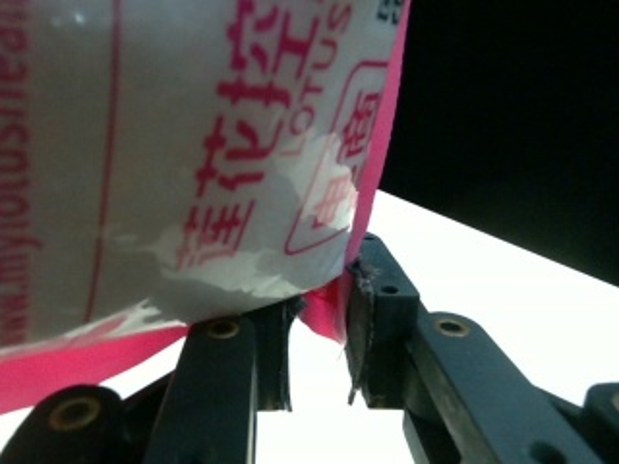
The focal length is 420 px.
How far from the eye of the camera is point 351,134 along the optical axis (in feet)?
0.212

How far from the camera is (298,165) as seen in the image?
6.2 cm

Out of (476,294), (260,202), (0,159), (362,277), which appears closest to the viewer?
(0,159)

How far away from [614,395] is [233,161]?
0.198 ft

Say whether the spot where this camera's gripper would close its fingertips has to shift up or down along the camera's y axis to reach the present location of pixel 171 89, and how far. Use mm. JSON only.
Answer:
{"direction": "up", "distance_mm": 23}

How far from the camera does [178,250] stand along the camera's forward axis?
5.9 centimetres

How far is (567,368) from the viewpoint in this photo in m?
0.216

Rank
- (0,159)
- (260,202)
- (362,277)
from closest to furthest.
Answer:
(0,159) < (260,202) < (362,277)

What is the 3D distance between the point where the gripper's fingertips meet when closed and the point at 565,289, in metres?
0.236

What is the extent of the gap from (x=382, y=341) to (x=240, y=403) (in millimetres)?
32

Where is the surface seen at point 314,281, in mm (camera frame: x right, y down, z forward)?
(1, 10, 82)

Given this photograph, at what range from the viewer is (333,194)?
0.231ft

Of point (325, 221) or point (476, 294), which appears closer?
point (325, 221)

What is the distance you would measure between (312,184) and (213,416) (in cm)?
3.6

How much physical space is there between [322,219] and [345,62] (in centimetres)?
2.6

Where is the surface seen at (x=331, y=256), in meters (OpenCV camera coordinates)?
(0.004, 0.005, 0.081)

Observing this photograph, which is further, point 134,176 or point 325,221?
point 325,221

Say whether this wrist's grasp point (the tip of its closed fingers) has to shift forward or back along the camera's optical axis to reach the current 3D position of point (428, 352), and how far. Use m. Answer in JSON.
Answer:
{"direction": "back", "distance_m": 0.046}

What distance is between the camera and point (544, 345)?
0.229 m

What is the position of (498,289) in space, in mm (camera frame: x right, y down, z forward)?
(116, 36, 270)

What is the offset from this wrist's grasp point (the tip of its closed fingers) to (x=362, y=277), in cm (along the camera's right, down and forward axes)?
(1.0, 0.1, -3.2)

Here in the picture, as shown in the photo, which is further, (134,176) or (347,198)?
(347,198)

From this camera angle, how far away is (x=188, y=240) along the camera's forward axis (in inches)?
2.33

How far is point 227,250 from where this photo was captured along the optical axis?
0.212 ft

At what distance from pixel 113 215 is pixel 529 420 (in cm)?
5.6

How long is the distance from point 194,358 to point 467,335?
0.147 feet

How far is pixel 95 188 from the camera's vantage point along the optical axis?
0.047m
